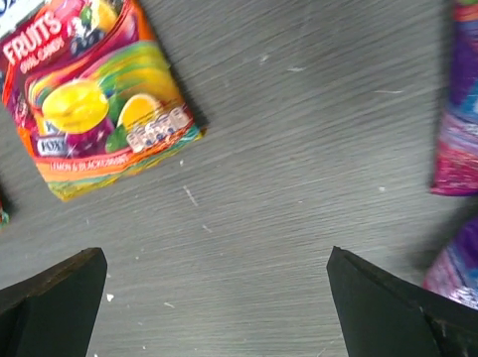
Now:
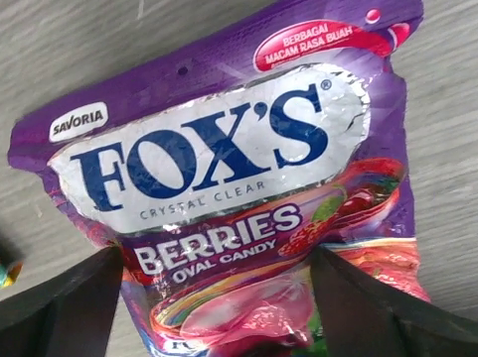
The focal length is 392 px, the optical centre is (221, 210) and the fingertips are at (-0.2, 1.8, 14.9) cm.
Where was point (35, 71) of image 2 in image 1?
out of view
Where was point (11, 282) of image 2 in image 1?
[201, 137]
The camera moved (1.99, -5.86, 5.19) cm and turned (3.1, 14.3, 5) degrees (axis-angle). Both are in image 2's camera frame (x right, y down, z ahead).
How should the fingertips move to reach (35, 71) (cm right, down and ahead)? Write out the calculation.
Same point in image 1: out of view, so can't triangulate
Depth ≈ 13.9 cm
Right of the camera = (x − centre x) × depth ÷ focal length = (35 − 221) × 13.9 ÷ 392 = -6.6 cm
Down from the camera = (y − centre y) × depth ÷ focal length = (71 − 210) × 13.9 ÷ 392 = -4.9 cm
From the fingertips = (right, down, depth) − fingertips = (-6.6, -4.9, 13.9) − (-0.2, 1.8, 14.9) = (-6.4, -6.7, -1.0) cm
Between the fingers? no
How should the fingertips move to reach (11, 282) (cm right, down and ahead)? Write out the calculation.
Same point in image 1: (201, 137)
Lens distortion: small
Corrected for the turn = (201, 137) rotated by (-3.1, -14.3, -5) degrees = (94, 162)
Parallax in y = 162 − 282 = -120 px
Pixels from centre = 162 − 210 = -48 px
Depth = (focal length × move down − pixels from centre × move ahead) ÷ parallax = (392 × (-5.86) − (-48) × 5.19) ÷ (-120) = (-2297.12 − (-249.12)) ÷ (-120) = -2048 ÷ (-120) = 17.1 cm
Right of the camera ≈ -9.3 cm
Down from the camera ≈ 3.2 cm
From the fingertips = (right, down, depth) − fingertips = (-9.3, 3.2, 17.1) − (-0.2, 1.8, 14.9) = (-9.1, 1.4, 2.2) cm
Between the fingers? no
